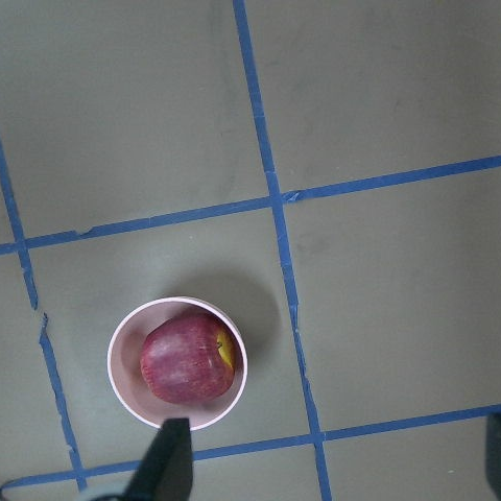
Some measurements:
Question: Would a 37 cm advance of the TCP along its approach vector fall short of the apple?
Answer: No.

Question: Determine whether the apple is positioned to the right of the gripper in the frame.
Answer: No.

